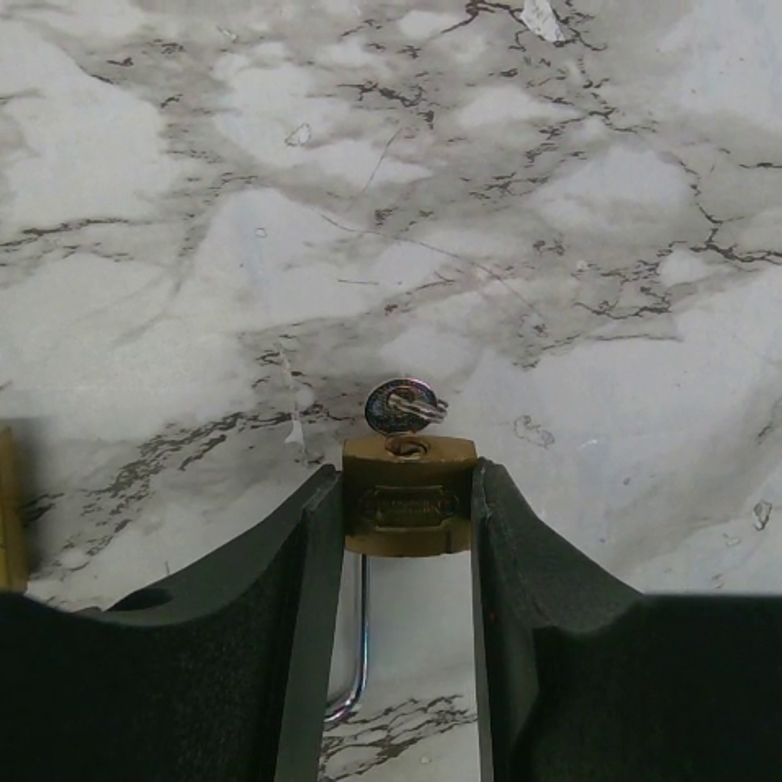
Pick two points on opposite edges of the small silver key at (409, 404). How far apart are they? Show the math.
Physical size ≈ 1.9 cm
Edge pixels: (366, 411), (440, 400)
Size in pixels = √((440 - 366)² + (411 - 400)²) = 75 px
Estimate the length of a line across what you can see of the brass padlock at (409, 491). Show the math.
Physical size ≈ 2.7 cm
Edge pixels: (409, 434), (409, 556)
Size in pixels = 556 - 434 = 122 px
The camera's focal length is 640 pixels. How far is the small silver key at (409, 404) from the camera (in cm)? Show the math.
Distance from the camera = focal length × physical size / size in pixels = 640 × 1.9 / 75 = 16.2 cm
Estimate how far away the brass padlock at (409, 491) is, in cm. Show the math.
Distance from the camera = focal length × physical size / size in pixels = 640 × 2.7 / 122 = 14.2 cm
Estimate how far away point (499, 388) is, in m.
0.168
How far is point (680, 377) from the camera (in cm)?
17.9
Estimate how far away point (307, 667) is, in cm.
10.2
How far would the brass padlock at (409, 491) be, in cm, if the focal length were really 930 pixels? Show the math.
Distance from the camera = focal length × physical size / size in pixels = 930 × 2.7 / 122 = 20.6 cm
